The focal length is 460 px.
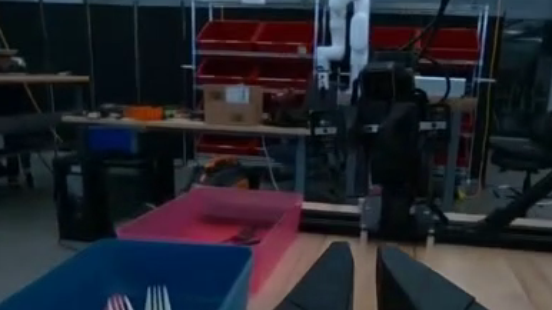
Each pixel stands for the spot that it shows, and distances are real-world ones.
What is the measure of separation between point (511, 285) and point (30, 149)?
12.976 ft

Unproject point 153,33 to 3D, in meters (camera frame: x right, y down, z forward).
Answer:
(-1.024, -1.028, 4.180)

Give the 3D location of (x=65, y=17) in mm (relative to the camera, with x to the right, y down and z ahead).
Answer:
(-1837, -1198, 4407)

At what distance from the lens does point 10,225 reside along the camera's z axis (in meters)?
3.390

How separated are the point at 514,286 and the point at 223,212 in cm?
47.5

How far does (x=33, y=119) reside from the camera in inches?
147.36

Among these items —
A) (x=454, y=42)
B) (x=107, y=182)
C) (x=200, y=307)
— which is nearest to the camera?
(x=200, y=307)

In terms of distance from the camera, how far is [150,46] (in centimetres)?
418.6

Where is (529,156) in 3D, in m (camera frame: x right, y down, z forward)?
(1.772, 0.005, 3.049)

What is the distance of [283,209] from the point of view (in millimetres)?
779

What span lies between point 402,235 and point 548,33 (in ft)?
15.063

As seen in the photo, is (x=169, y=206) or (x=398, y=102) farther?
(x=169, y=206)

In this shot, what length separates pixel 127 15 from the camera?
13.873 ft

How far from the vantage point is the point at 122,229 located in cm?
61.2

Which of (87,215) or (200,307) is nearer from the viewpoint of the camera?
(200,307)

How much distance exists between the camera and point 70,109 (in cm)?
412.7

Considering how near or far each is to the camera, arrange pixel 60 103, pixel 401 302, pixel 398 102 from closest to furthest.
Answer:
1. pixel 401 302
2. pixel 398 102
3. pixel 60 103

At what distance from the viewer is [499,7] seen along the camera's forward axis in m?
4.146

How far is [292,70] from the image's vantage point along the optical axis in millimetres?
3588

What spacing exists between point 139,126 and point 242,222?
2362 mm

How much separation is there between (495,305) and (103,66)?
13.927ft

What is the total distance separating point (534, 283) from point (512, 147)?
2.948 meters
